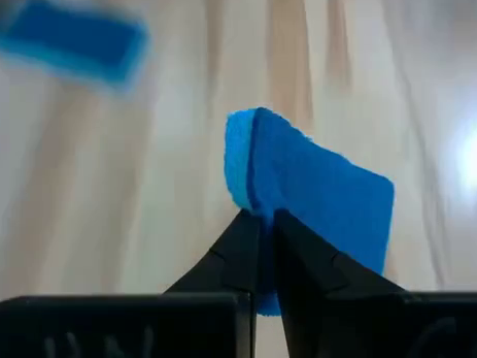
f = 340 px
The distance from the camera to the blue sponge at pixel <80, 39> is 11 in.
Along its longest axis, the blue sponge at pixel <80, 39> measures 4 in.
